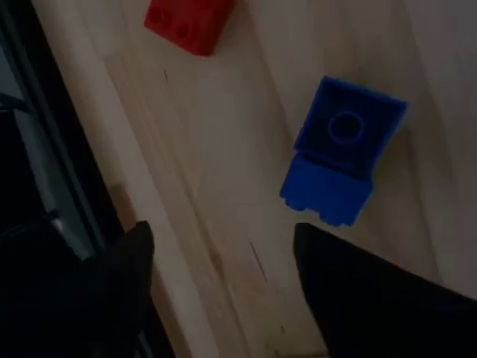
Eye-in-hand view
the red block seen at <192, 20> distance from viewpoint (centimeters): 14
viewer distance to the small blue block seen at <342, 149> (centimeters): 13
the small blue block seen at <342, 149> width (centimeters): 3
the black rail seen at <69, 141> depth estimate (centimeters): 21
